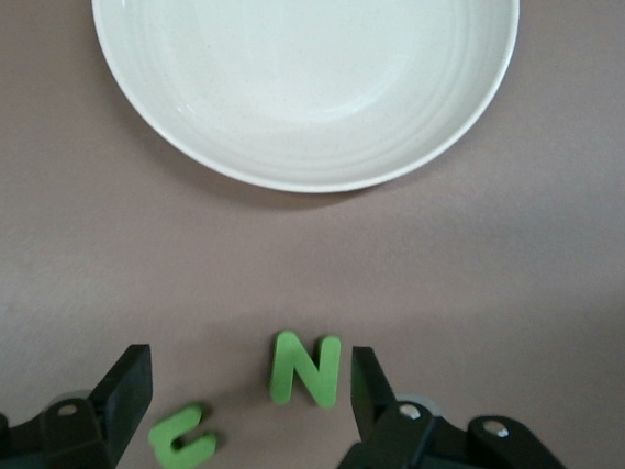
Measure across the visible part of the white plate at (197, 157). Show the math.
Actual span ≈ 17.6 cm
Edges: (110, 70), (505, 70)
Apparent span = 505 − 110 = 395 px
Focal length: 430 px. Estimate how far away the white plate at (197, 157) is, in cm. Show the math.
Depth = focal length × actual span / apparent span = 430 × 17.6 / 395 = 19.2 cm
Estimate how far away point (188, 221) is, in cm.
20.4
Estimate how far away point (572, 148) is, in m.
0.218
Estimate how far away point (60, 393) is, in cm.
19.1
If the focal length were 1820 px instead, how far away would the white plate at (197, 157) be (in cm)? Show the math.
Depth = focal length × actual span / apparent span = 1820 × 17.6 / 395 = 81.1 cm
